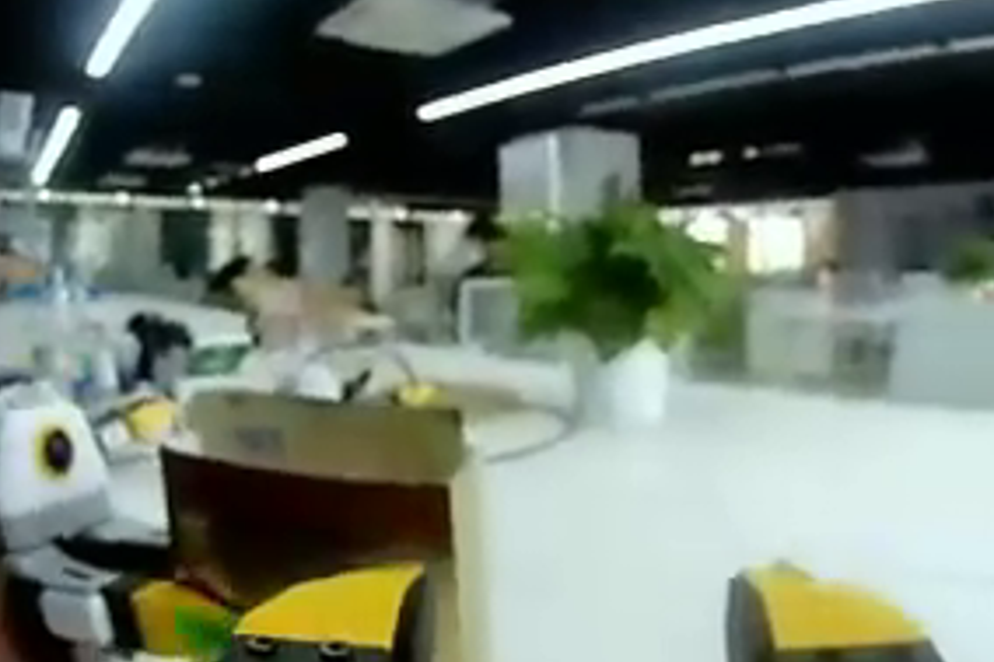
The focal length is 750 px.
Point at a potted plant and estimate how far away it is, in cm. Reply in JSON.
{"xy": [631, 285], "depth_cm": 98.7}
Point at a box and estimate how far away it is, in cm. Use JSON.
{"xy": [295, 488], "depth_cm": 23.4}
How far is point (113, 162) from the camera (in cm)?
533.0
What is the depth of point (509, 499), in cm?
68.8
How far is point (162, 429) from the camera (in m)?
0.731
